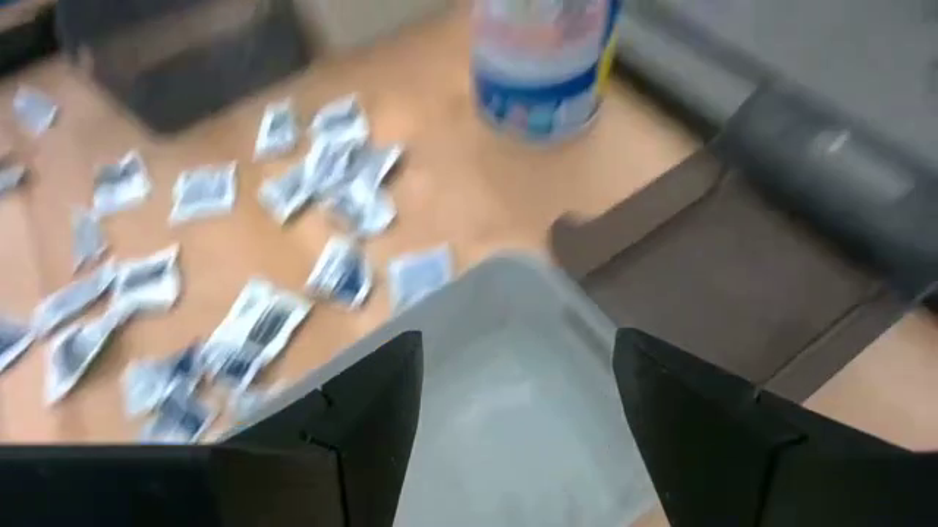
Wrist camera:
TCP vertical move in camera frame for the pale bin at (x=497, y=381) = Down.
